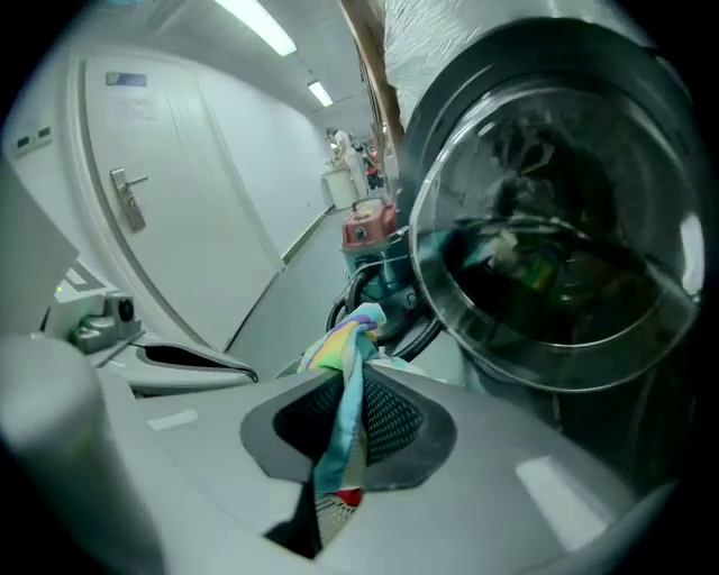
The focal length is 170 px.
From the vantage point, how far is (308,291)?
1.114m

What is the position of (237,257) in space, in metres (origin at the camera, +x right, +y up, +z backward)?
(-0.868, 0.196, -1.076)

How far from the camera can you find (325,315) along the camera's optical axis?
0.878 m

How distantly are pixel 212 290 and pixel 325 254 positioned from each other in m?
0.949

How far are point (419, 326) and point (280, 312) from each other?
823mm

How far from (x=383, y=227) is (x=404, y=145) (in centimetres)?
34.7

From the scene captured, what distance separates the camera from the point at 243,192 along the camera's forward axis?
1.131 m

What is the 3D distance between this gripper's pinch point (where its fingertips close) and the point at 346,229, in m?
0.554

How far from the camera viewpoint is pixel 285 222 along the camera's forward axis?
1.744 meters

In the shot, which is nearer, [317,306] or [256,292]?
[317,306]

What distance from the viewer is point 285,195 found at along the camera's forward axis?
1.788 meters

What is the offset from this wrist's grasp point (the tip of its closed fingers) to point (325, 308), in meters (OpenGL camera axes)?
(-0.170, -0.077, -0.814)

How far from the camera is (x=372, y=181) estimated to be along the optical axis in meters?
3.050

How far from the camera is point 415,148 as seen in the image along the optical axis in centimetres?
19.2

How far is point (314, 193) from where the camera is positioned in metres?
2.540

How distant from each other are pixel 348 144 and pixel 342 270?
2532 millimetres

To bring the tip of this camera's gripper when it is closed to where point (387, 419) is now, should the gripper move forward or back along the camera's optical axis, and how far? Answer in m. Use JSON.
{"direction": "back", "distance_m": 0.029}

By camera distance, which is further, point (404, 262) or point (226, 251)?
point (226, 251)

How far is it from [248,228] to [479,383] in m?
1.668

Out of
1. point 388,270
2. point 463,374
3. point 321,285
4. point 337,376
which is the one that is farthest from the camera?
point 321,285

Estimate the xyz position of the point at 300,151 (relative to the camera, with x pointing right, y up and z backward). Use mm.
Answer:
(-903, 2125, -2215)

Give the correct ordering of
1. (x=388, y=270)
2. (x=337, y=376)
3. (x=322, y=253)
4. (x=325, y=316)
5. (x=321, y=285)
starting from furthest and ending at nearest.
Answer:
1. (x=322, y=253)
2. (x=321, y=285)
3. (x=325, y=316)
4. (x=388, y=270)
5. (x=337, y=376)

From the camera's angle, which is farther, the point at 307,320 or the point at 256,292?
the point at 256,292

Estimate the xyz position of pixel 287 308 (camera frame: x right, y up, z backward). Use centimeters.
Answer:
(-44.8, -15.0, -103.1)

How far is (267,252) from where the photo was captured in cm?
140.6

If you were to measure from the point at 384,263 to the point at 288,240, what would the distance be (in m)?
1.483

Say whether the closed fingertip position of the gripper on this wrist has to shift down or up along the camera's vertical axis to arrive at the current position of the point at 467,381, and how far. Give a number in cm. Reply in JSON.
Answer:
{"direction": "down", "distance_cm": 25.4}
